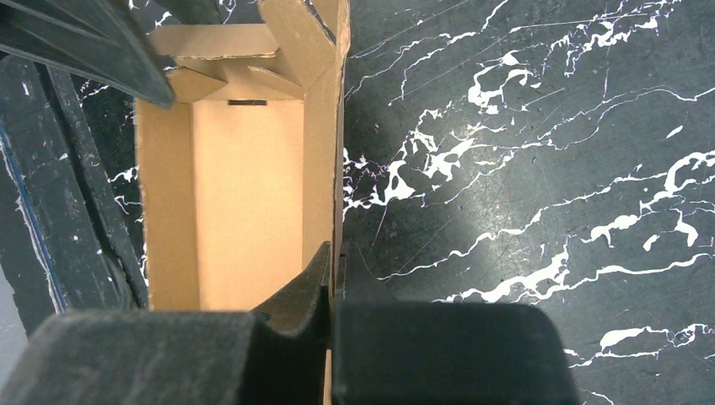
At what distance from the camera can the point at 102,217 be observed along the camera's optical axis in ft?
1.10

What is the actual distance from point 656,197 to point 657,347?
96 millimetres

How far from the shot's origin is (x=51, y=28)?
16.1 centimetres

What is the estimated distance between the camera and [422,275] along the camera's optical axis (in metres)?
0.26

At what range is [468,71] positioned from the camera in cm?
24.8

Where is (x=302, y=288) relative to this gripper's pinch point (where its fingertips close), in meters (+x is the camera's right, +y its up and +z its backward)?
(-0.006, -0.003, 0.058)

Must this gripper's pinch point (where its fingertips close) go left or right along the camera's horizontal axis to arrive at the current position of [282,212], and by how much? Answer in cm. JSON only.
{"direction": "left", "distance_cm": 4.8}

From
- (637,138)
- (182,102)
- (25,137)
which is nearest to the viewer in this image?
(637,138)

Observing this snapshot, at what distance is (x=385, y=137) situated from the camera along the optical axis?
0.26 metres

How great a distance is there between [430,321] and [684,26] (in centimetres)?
28.9

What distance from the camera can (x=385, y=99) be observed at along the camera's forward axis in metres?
0.26

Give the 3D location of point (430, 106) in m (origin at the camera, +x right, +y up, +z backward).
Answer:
(0.050, 0.069, -0.255)

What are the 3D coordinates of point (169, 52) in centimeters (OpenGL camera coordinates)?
(-10.1, 8.2, -19.3)

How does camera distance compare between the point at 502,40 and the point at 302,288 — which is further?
the point at 502,40

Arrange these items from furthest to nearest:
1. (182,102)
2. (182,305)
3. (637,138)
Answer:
(182,305) → (182,102) → (637,138)

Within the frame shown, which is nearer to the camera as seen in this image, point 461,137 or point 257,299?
point 461,137

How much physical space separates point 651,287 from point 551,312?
6.1 cm

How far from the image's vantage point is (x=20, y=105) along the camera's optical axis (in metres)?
0.35

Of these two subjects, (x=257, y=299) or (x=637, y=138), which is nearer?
(x=637, y=138)

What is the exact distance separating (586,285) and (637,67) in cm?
14.1

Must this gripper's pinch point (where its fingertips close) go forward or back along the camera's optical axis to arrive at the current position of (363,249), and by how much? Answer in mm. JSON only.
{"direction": "forward", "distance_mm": 124}

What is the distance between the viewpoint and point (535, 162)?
24.1cm

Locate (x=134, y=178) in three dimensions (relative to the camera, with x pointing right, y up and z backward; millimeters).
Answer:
(-197, 24, -319)

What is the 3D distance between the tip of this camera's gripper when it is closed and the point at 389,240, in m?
0.12

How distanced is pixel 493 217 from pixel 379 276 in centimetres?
9.2

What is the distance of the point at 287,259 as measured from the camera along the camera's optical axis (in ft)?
0.92
